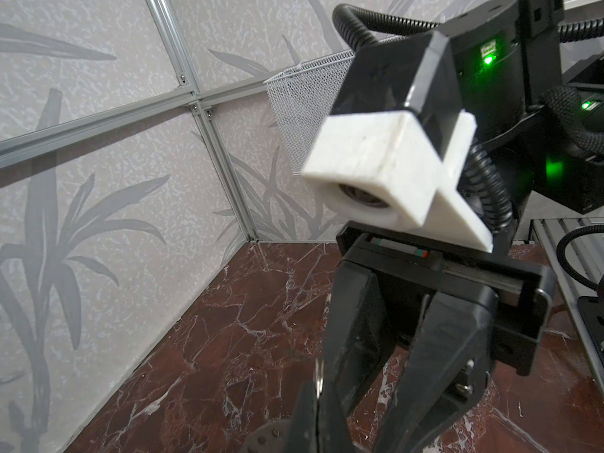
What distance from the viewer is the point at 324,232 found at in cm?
81.1

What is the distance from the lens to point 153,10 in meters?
0.645

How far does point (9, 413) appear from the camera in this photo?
0.439m

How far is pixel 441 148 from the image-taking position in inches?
3.15

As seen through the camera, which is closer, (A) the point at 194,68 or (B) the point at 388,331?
(B) the point at 388,331

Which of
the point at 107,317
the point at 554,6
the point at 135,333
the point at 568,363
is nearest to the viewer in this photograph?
the point at 554,6

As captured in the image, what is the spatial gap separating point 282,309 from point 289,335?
6.8cm

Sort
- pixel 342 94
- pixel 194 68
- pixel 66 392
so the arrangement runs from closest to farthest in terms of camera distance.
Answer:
pixel 342 94, pixel 66 392, pixel 194 68

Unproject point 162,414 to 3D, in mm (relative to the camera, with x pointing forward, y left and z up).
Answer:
(459, 218, -279)

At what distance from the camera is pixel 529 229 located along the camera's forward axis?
570mm

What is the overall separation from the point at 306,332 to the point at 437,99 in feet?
1.587

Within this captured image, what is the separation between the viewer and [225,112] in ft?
2.423

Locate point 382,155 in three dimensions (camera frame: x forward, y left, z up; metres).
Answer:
(0.069, -0.020, 0.016)

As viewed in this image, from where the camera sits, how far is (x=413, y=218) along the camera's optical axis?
0.248 ft

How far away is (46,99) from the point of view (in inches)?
19.42

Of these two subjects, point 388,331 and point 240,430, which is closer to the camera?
point 388,331

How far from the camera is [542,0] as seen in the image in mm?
127

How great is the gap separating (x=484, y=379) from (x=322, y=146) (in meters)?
0.121

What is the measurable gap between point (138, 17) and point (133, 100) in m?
0.164

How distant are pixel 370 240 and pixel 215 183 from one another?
0.719 metres

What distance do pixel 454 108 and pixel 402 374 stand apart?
0.295 feet

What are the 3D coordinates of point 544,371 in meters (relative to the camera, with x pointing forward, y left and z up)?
(0.342, -0.312, -0.174)
